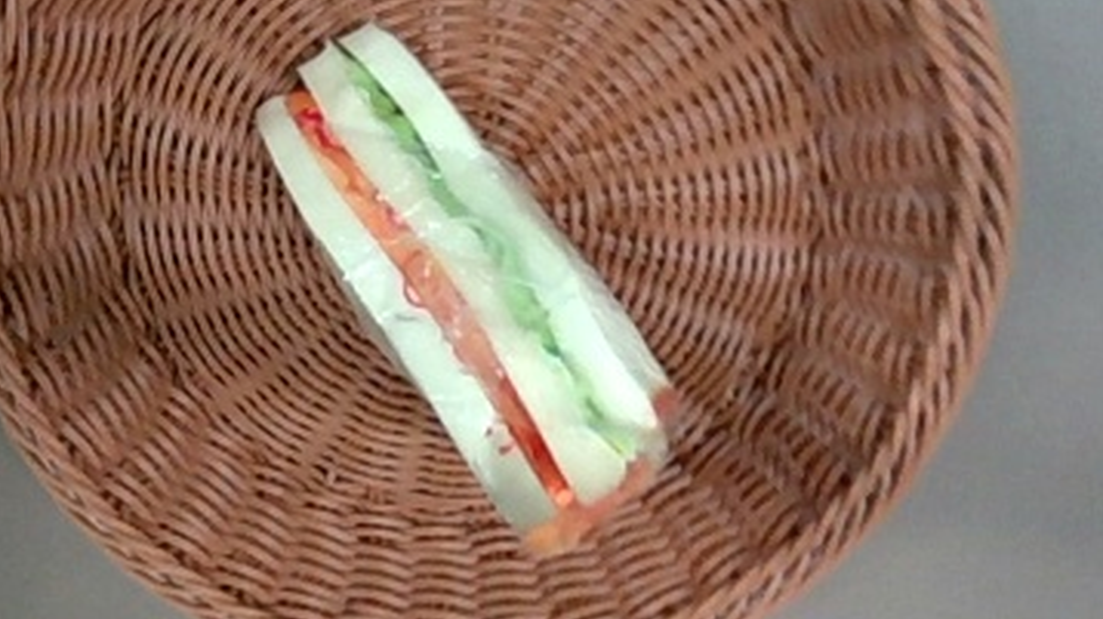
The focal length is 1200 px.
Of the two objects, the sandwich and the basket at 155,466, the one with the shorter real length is the sandwich.
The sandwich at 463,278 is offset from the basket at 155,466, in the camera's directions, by 9.2 cm right, 5.9 cm up and 8.8 cm back.
